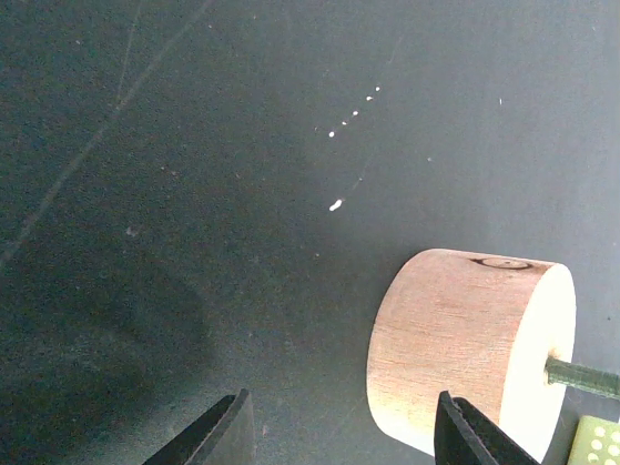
**Question:** If you pull the wooden disc toward the centre of the photo, on which side of it are you, left or right?
A) left
B) right
**Answer:** A

**Question:** Would turning the camera left swing it toward or away from the wooden disc?
A) toward
B) away from
**Answer:** B

